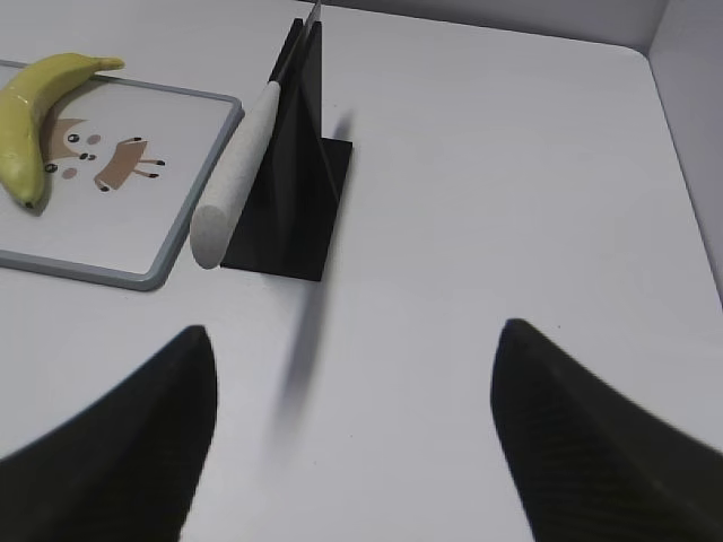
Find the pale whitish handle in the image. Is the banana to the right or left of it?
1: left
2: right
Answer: 1
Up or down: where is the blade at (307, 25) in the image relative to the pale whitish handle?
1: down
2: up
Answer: 2
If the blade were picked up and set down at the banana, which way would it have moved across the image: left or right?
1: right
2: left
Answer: 2
